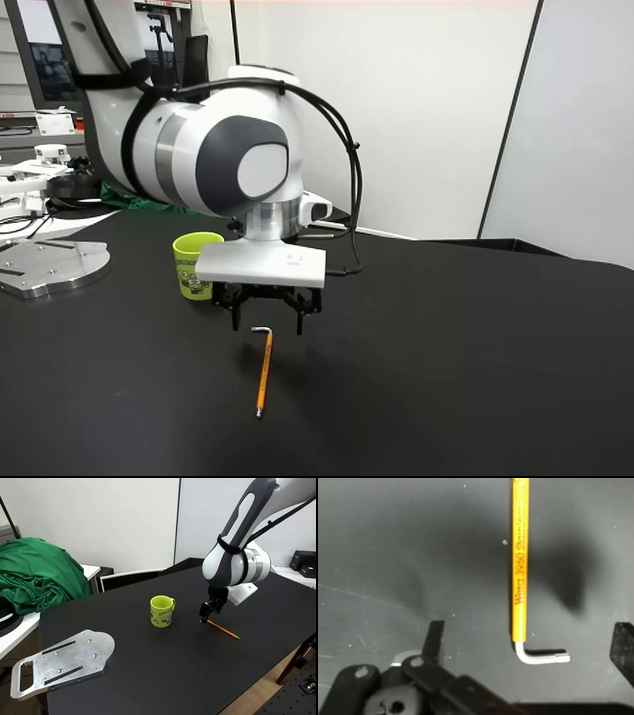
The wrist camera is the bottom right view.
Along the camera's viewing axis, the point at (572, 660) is 0.20m out.
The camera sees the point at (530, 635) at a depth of 0.19m.
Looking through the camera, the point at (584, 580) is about 0.18m away.
